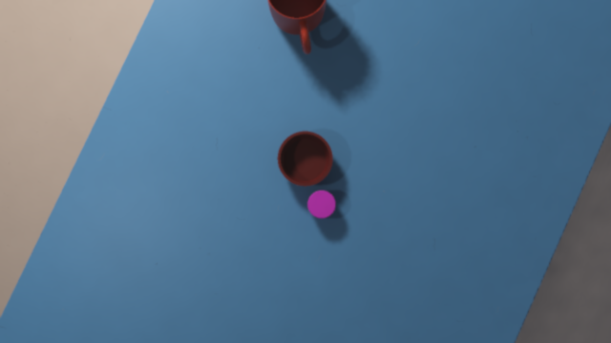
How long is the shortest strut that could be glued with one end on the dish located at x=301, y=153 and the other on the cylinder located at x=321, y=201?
Around 1.0 centimetres

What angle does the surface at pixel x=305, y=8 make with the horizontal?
Around 0 deg

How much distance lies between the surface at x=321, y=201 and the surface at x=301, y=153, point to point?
Around 7.3 centimetres

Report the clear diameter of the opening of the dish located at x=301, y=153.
Around 6.5 centimetres

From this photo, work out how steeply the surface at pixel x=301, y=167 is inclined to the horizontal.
Around 0 deg

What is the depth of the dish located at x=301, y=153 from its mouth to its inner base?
Around 2.6 centimetres

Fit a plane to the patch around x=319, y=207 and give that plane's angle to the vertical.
Around 90 deg

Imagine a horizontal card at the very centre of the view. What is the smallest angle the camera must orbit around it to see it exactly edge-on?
Around 87 deg

